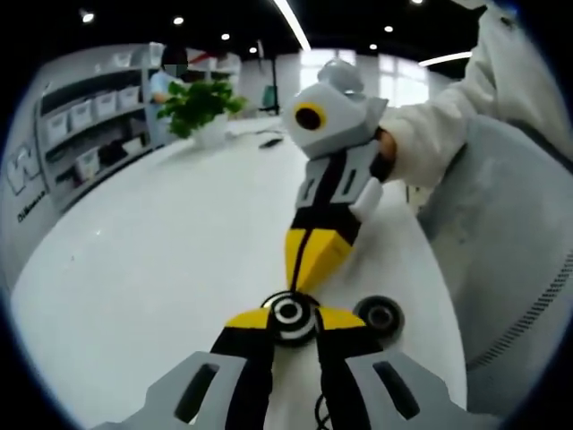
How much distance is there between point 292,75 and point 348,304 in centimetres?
516.8

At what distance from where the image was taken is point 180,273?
6.87 inches

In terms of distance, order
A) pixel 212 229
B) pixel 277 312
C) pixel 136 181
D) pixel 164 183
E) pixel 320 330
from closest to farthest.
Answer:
pixel 320 330, pixel 277 312, pixel 212 229, pixel 164 183, pixel 136 181

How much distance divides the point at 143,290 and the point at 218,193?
0.215 metres

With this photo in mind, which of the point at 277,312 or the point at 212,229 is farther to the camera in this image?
the point at 212,229

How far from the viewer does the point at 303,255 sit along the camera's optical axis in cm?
12.9

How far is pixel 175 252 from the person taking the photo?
20.2 cm

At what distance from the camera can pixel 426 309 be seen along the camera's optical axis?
0.409 feet

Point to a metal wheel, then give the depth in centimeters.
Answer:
(290, 313), 12.1 centimeters

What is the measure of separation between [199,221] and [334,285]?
0.203 meters

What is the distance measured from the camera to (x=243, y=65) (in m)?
3.553

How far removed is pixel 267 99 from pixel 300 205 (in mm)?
1960

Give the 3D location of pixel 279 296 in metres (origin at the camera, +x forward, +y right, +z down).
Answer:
(0.132, -0.008, 0.056)

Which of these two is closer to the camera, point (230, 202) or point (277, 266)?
point (277, 266)

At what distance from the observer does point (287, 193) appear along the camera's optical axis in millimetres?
305

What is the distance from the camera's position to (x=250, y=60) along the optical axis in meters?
3.459

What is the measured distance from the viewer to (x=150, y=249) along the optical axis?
0.205 m

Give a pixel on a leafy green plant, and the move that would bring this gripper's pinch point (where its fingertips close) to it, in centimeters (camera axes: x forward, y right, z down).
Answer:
(201, 102), offset (41.4, -32.1, -47.7)

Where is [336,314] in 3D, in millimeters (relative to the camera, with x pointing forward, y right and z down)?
(97, 25, 54)
